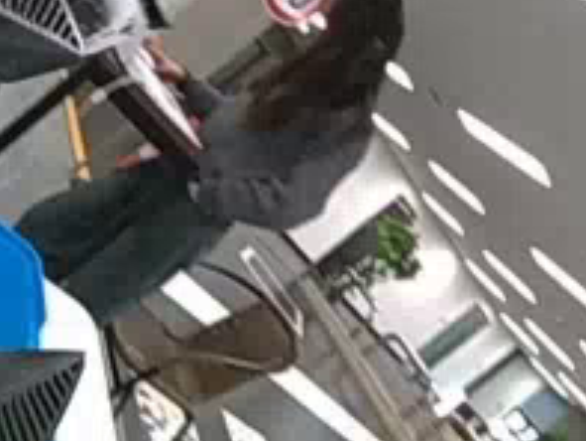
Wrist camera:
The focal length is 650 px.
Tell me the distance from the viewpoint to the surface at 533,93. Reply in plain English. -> 448 centimetres from the camera.
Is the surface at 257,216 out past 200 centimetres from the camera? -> no
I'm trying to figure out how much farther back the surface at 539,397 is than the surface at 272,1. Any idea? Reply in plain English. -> 541 centimetres, approximately.
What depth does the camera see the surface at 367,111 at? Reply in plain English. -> Roughly 164 centimetres.
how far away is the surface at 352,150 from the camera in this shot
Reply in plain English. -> 162 centimetres or so.
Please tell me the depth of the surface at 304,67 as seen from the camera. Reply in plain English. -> Roughly 161 centimetres from the viewpoint.
